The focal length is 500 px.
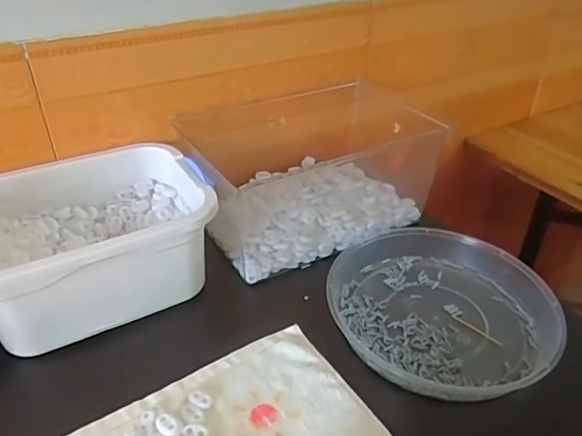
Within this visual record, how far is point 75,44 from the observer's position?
538 millimetres

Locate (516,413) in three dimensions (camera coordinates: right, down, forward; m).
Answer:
(0.231, 0.201, 0.512)

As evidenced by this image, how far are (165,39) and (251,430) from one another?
1.413ft

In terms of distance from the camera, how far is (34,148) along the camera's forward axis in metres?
0.565

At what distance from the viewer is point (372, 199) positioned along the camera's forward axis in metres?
0.679

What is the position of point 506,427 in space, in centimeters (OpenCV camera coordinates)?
(22.3, 21.7, 51.6)

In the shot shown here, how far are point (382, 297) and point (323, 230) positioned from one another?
4.58 inches

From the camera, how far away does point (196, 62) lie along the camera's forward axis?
0.607 metres

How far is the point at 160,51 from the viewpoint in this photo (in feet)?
1.910

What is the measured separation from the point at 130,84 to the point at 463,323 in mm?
468

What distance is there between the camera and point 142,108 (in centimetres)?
61.5

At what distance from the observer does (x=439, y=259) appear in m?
0.627

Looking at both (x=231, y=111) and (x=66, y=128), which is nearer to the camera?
(x=66, y=128)

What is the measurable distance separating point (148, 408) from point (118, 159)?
305 millimetres

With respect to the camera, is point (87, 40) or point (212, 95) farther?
point (212, 95)

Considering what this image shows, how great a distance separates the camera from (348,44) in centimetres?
72.6

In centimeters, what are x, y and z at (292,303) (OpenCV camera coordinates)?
(0.2, 10.5, 61.3)

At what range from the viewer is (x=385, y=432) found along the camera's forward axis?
0.428m

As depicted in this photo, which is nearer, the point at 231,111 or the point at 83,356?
the point at 83,356

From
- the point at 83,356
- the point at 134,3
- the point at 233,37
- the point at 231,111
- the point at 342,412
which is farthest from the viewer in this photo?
the point at 134,3

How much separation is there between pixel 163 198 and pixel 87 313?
166 mm

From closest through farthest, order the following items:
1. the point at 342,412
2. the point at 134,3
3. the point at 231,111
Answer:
the point at 342,412
the point at 231,111
the point at 134,3

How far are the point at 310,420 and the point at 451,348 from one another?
167mm
